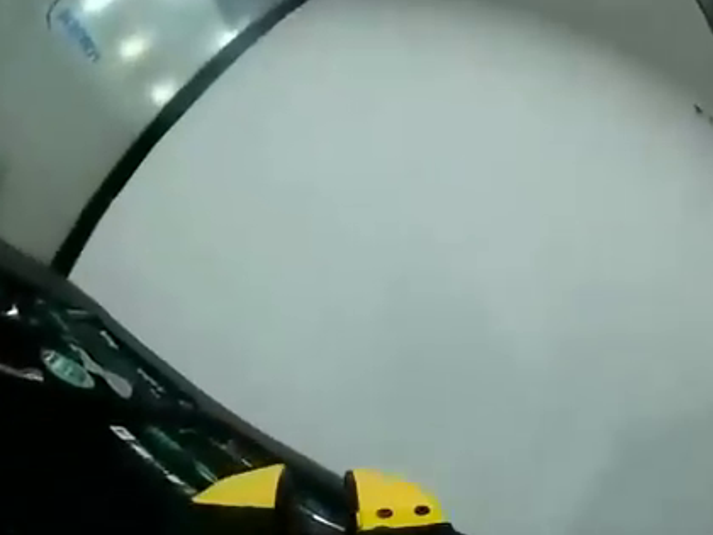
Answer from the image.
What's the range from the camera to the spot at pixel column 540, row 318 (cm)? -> 62.0 centimeters.
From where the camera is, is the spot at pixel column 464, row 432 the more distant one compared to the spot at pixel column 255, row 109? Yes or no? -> No.
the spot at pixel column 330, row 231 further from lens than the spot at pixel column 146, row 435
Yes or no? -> Yes.
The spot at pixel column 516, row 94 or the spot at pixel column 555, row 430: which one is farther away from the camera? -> The spot at pixel column 516, row 94.
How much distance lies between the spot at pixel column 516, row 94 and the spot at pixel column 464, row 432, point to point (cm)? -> 88.3 centimeters.
